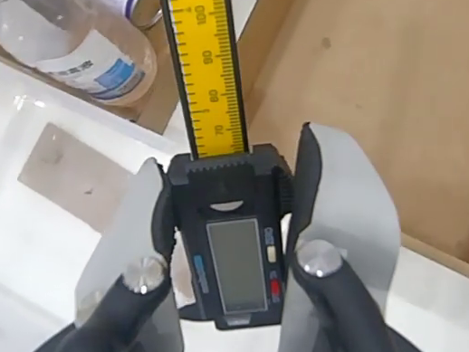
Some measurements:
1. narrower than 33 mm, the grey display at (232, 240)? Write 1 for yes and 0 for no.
1
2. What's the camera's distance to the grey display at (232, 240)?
123 mm.
